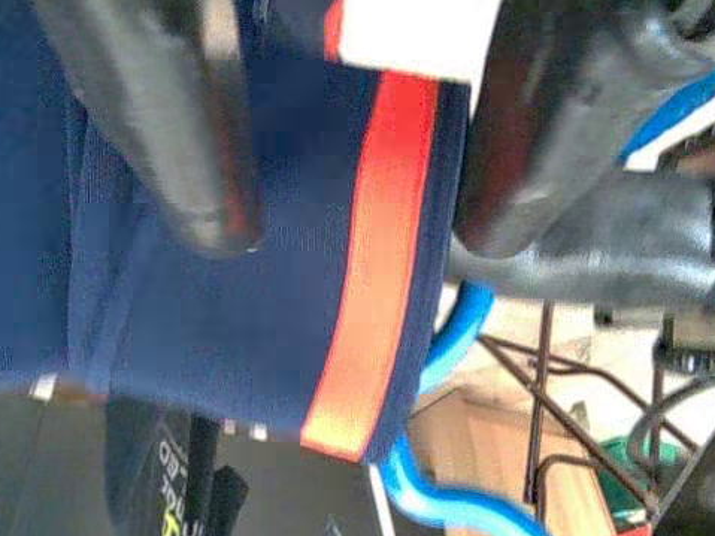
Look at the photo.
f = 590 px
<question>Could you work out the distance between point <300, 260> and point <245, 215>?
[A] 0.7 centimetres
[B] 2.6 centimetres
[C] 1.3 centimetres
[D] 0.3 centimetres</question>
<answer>B</answer>
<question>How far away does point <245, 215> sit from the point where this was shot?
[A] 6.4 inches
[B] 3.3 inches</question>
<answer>B</answer>
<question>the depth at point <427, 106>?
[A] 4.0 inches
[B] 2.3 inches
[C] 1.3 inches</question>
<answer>A</answer>
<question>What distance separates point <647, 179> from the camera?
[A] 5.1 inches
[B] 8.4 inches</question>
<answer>A</answer>
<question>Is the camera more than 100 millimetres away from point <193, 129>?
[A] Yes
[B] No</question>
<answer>B</answer>
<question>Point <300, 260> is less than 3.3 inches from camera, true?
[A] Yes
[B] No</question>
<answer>B</answer>
